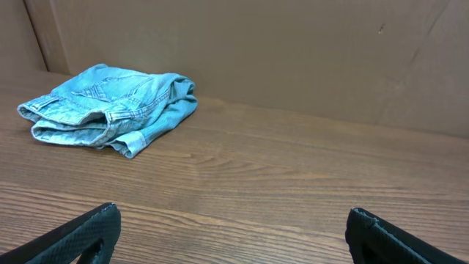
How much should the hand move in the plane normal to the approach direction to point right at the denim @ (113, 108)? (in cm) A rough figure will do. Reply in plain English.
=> The sideways and vertical offset from the gripper's axis to the denim @ (113, 108) is 18 centimetres left and 5 centimetres down.
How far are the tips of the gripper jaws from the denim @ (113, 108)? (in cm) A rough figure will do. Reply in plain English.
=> The denim @ (113, 108) lies roughly 32 centimetres from the fingertips.
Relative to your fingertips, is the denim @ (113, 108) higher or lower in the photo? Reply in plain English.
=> The denim @ (113, 108) is higher in the photo.
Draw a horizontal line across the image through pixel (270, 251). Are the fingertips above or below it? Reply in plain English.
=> The fingertips appear above pixel (270, 251) in the image.
